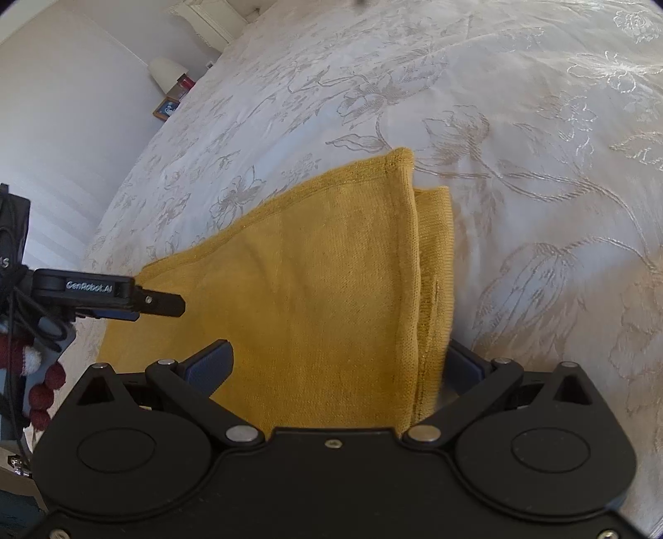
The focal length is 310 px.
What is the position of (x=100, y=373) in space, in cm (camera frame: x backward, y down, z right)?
(-6.9, 3.0, -7.1)

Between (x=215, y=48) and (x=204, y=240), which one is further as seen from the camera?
(x=215, y=48)

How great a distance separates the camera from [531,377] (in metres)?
0.073

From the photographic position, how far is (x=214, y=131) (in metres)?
0.483

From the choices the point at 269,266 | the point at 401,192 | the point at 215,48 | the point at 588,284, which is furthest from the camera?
the point at 215,48

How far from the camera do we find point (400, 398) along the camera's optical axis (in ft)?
0.344

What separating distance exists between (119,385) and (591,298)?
0.151 m

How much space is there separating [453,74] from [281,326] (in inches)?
7.89

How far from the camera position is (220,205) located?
28.0 cm

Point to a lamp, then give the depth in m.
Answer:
(166, 75), 1.333 m

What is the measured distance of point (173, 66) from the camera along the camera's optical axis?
1.328 metres

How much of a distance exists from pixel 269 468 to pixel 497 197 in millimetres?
131

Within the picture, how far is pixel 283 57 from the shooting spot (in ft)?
1.707

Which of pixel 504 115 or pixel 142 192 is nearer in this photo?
pixel 504 115

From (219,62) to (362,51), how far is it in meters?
1.150

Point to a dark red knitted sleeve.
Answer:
(42, 398)

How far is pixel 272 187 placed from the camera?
230 mm

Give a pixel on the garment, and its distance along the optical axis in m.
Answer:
(315, 290), 0.149 m

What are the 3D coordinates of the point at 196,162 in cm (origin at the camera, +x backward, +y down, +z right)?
(-44.1, -18.0, -22.7)

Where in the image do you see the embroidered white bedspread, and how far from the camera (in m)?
(518, 145), 0.121 m

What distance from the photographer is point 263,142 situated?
0.949ft
